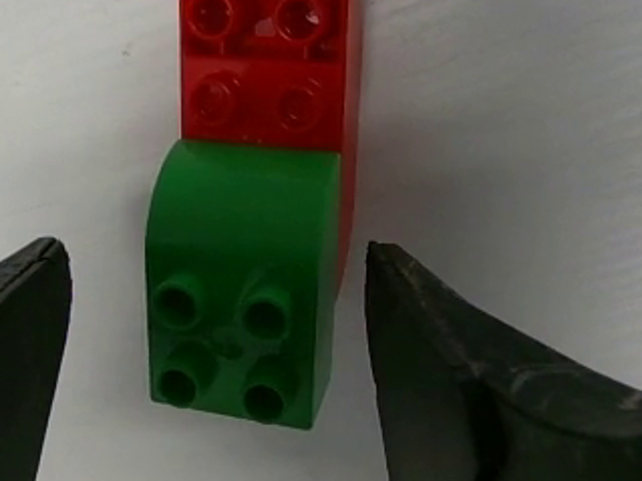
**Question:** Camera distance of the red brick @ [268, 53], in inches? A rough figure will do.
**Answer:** The red brick @ [268, 53] appears at a camera distance of 5 in.

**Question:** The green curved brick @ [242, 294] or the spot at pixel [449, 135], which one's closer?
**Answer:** For the spot at pixel [449, 135] versus the green curved brick @ [242, 294], closer to the camera is the green curved brick @ [242, 294].

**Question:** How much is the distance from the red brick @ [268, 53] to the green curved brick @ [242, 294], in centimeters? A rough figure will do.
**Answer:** The red brick @ [268, 53] and the green curved brick @ [242, 294] sit about 4 cm from each other.

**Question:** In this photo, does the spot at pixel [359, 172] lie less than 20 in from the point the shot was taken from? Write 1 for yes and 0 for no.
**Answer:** 1

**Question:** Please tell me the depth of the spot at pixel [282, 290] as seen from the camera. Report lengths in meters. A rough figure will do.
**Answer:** From the lens, the spot at pixel [282, 290] is about 0.13 m away.

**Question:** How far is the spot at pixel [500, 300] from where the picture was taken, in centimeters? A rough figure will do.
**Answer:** The estimated depth of the spot at pixel [500, 300] from the camera is 17 cm.

